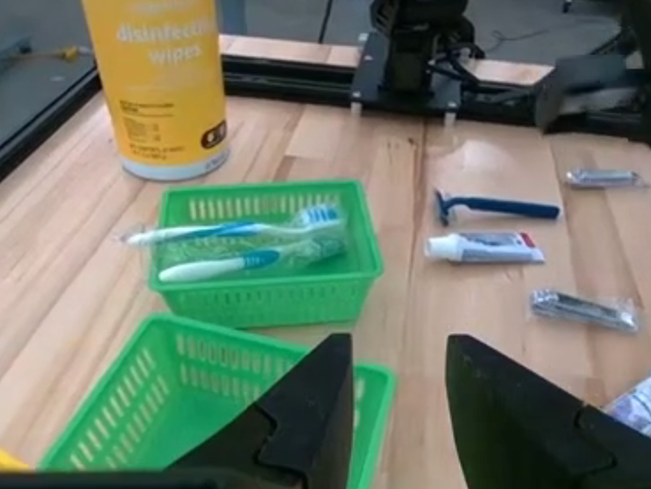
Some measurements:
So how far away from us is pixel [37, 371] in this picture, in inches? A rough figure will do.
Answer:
15 in
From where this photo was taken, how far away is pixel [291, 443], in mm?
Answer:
65 mm
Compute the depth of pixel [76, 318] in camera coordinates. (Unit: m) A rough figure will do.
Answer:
0.42 m
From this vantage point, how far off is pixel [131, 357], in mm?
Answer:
323 mm
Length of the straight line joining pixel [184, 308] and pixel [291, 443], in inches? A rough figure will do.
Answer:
13 in
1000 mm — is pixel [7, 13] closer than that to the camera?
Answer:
no
